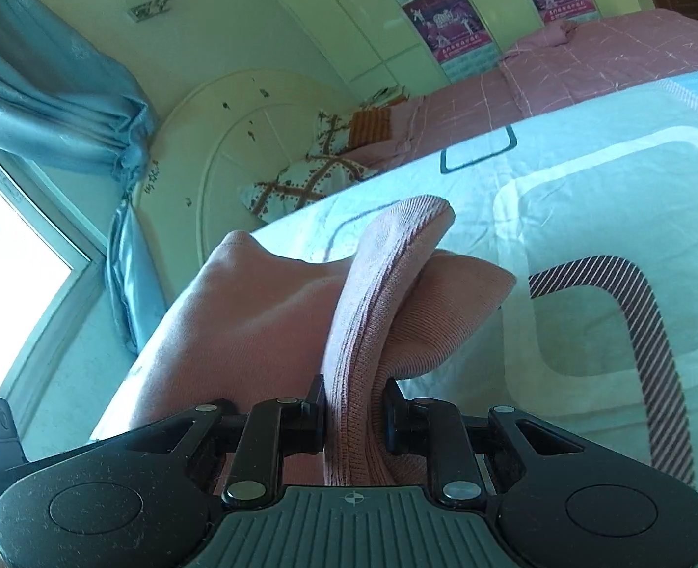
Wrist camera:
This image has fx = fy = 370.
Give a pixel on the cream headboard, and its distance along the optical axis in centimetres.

column 236, row 118, 126.2 centimeters

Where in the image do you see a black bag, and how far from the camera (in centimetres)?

not in this picture

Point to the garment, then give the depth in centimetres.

column 379, row 300, 11.8 centimeters

